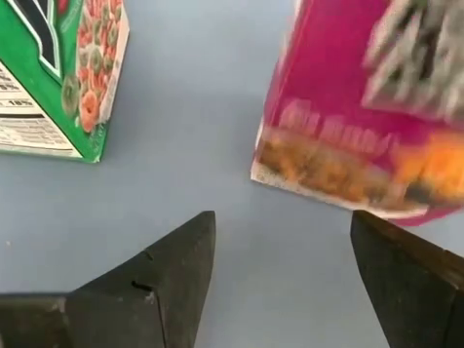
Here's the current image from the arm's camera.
Say whether the arm needs to shift left or right to align with the green cereal box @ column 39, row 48.
1. right
2. left
2
What's the range from the camera to the green cereal box?
1. 1 cm
2. 4 cm
3. 2 cm
4. 8 cm
4
In the gripper's own coordinates, how far up or down is the green cereal box from its approach axis?
1. up: 6 cm
2. down: 6 cm
1
